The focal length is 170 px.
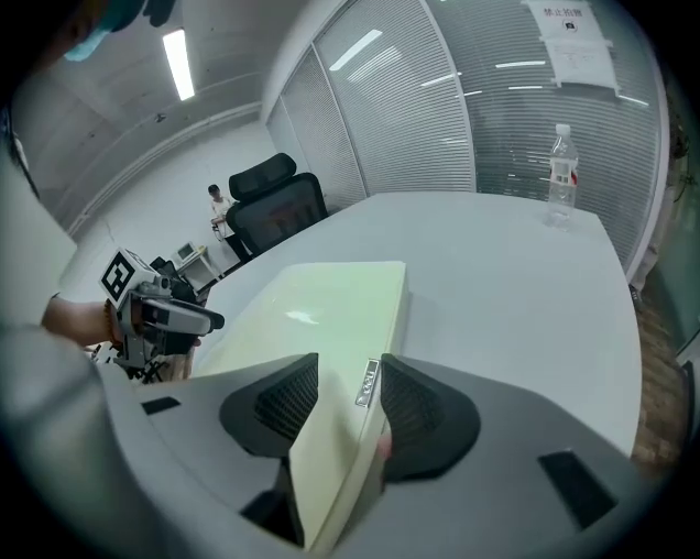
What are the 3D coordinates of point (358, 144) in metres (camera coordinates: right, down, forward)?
(0.079, -1.301, 1.351)

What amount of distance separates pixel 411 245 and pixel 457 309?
20.1cm

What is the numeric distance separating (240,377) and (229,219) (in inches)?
34.83

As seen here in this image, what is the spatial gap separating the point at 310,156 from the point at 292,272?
2508mm

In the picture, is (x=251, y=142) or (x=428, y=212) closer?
(x=428, y=212)

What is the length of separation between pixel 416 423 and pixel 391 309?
10.9cm

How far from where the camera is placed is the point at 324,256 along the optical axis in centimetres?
45.4

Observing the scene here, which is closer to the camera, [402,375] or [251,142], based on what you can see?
[402,375]

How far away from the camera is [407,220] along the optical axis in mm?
482

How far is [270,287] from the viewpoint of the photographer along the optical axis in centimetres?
28.1

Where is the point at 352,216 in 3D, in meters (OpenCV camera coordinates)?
(0.012, -0.275, 0.698)

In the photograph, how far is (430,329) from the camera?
19.2 centimetres

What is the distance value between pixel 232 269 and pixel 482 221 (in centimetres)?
407.3

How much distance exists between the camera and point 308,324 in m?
0.189

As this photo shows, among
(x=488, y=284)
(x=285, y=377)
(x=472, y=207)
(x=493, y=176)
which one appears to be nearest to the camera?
(x=285, y=377)

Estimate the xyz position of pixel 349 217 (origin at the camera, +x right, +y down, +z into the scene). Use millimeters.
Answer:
(-2, -270, 697)

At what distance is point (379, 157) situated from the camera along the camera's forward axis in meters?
1.278

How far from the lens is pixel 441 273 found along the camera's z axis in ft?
0.853

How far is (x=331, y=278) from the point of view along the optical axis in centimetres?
24.9

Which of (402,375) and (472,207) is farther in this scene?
(472,207)

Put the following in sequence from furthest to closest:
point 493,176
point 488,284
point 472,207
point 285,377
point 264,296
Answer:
point 493,176
point 472,207
point 264,296
point 488,284
point 285,377

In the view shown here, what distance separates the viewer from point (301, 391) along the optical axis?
0.090 meters

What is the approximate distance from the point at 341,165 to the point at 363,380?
210.1 cm
